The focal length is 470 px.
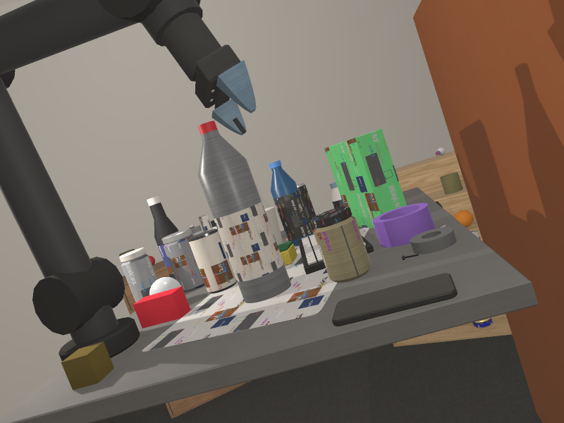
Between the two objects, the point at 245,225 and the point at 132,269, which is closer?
the point at 245,225

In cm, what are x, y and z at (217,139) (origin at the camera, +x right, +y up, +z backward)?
(-10.8, 12.1, -79.3)

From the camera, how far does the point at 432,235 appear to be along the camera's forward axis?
0.774m

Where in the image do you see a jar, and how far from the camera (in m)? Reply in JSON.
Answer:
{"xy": [341, 244], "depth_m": 0.720}

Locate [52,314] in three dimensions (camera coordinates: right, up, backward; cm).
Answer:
(-37.6, -16.8, -77.8)

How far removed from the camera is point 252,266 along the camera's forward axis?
0.788 meters

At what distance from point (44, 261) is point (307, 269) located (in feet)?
1.459

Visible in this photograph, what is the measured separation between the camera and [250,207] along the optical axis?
78.5 cm

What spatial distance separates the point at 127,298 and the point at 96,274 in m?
1.625

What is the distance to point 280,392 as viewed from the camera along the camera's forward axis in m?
2.233

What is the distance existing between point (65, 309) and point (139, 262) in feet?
0.910

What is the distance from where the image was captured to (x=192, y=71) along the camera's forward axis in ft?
2.035

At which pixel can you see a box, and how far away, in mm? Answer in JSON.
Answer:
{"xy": [366, 176], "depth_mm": 1000}

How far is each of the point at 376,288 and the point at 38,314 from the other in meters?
0.557

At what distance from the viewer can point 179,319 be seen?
872mm

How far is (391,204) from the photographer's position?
1.008 meters

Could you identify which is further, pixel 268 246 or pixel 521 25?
pixel 268 246

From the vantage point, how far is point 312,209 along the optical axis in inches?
50.41

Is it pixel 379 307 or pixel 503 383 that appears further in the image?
pixel 503 383

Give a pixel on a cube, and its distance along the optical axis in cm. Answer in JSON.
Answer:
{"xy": [87, 366], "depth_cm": 67.4}
